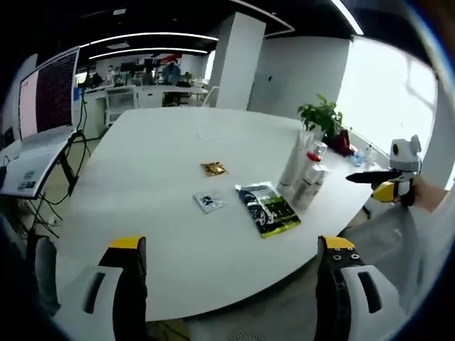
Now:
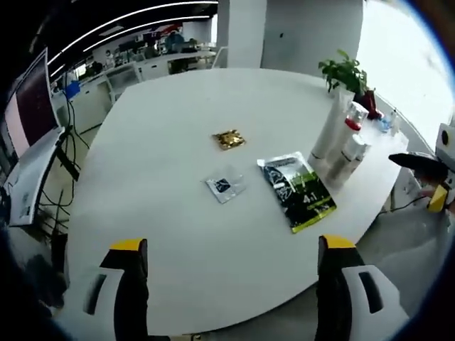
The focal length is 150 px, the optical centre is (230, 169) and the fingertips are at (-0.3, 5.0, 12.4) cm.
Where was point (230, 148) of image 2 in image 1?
[214, 175]
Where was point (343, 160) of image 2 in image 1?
[304, 184]
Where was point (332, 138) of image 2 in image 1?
[297, 169]
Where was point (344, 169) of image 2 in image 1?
[306, 192]
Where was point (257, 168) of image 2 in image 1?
[234, 191]
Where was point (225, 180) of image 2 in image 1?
[209, 197]
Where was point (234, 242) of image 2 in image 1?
[215, 241]
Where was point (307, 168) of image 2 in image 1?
[275, 193]
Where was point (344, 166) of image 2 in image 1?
[305, 189]
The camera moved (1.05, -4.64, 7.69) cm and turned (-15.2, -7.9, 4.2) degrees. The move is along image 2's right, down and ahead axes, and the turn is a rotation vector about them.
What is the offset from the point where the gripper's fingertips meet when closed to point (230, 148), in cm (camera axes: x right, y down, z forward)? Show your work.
In image 1: (214, 175)
Lens distortion: small
Without the rotation = (214, 175) rotated by (15.2, 7.9, -4.2) degrees = (234, 135)
Disparity in y = 135 - 148 = -13 px
Pixels from centre = 135 - 169 = -34 px
Depth = (focal length * move down - pixels from centre * move ahead) / disparity = (150 * (-4.64) - (-34) * 7.69) / (-13) = (-696 - (-261.46)) / (-13) = -434.54 / (-13) = 33.4 cm
Right of the camera: about 0.1 cm
Down from the camera: about -4.9 cm
Offset = (right, down, depth) - fingertips = (0.1, -4.9, 33.4) - (-0.3, 5.0, 12.4) = (0.4, -9.9, 21.0) cm
Between the fingers? no
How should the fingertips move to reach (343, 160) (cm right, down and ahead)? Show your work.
In image 1: (304, 184)
Lens distortion: too large to triangulate
Estimated depth: about 22.2 cm
Right of the camera: about 21.0 cm
Down from the camera: about -1.8 cm
Offset = (right, down, depth) - fingertips = (21.0, -1.8, 22.2) - (-0.3, 5.0, 12.4) = (21.3, -6.8, 9.8) cm
Between the fingers? no
